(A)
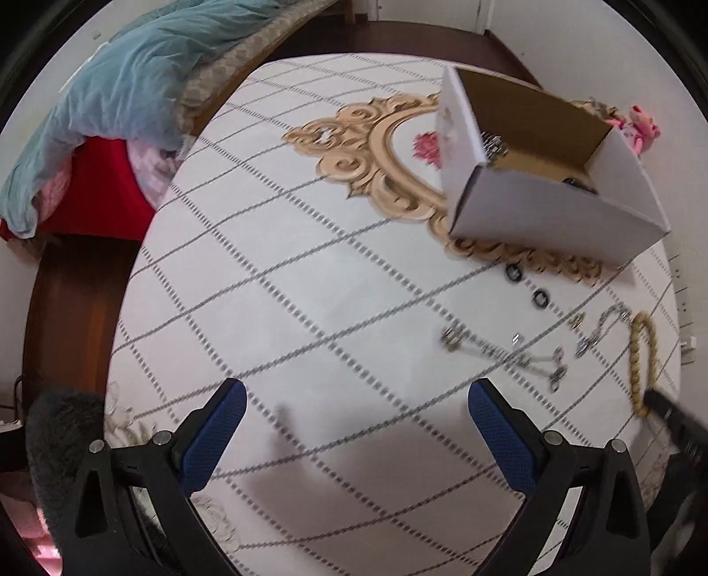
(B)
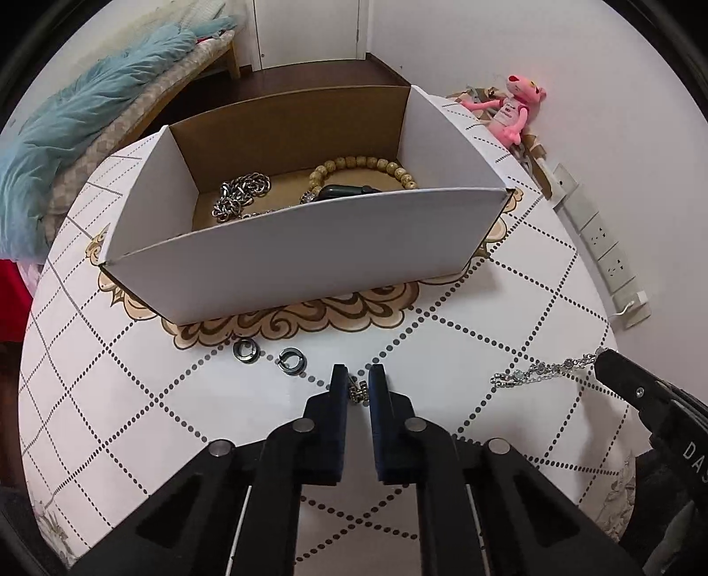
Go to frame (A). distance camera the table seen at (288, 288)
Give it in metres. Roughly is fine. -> 0.16 m.
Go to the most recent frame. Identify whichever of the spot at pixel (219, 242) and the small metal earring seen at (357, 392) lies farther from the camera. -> The small metal earring seen at (357, 392).
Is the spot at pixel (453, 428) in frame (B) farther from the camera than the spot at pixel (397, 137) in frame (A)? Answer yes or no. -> No.
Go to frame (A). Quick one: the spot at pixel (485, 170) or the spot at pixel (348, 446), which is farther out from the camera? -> The spot at pixel (348, 446).
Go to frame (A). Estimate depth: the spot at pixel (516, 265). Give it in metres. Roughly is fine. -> 0.16 m.
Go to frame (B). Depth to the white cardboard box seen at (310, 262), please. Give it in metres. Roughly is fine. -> 0.11 m.
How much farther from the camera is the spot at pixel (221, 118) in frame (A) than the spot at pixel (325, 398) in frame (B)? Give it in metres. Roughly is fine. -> 0.13 m.
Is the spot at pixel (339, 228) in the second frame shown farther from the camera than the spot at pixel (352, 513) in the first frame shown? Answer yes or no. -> No.
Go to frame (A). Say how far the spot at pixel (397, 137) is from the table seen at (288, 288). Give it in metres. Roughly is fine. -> 0.16 m.
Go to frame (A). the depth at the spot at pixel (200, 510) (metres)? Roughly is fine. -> 0.12 m.
